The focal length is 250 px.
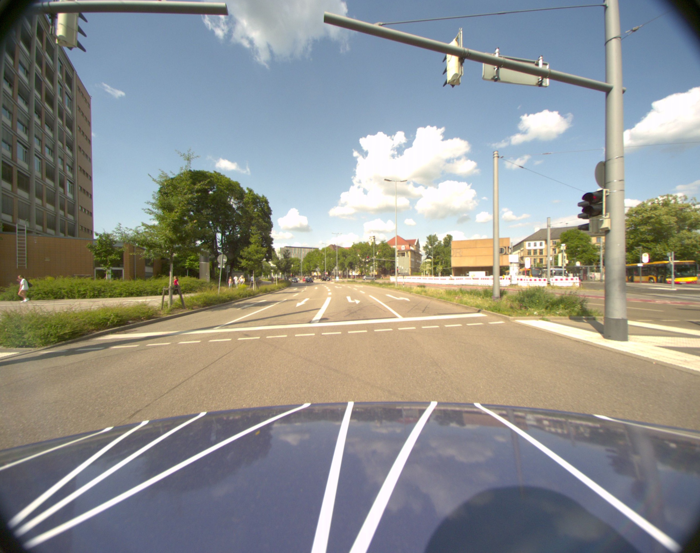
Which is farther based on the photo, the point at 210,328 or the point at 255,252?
the point at 255,252

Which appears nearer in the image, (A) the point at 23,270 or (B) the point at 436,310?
(B) the point at 436,310

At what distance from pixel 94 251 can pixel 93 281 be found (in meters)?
2.37

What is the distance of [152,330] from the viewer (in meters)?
8.45

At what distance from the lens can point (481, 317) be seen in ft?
29.2

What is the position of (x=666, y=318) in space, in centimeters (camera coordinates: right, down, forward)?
(1109, 138, 866)

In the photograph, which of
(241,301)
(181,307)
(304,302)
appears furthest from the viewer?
(241,301)

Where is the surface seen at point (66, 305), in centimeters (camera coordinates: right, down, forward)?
(-1682, 155, 1448)

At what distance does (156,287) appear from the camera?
66.9ft

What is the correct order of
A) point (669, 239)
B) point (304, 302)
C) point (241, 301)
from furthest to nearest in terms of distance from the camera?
point (669, 239) → point (241, 301) → point (304, 302)

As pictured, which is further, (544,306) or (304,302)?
(304,302)

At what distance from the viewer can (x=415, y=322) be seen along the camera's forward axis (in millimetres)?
8379

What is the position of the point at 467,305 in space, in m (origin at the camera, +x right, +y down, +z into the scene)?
(5.08, 1.16, 10.73)

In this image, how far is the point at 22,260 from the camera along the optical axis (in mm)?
20572

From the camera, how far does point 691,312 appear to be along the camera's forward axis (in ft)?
31.7

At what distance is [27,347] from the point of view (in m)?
5.85

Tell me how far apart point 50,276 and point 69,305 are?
12.0 meters

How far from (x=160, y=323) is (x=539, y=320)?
44.1ft

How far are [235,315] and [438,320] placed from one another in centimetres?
868

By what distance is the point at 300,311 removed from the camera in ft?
39.1

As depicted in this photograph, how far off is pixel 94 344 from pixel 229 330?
3384 millimetres

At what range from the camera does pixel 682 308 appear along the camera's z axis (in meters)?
10.7

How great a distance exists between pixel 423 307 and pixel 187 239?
38.4 feet
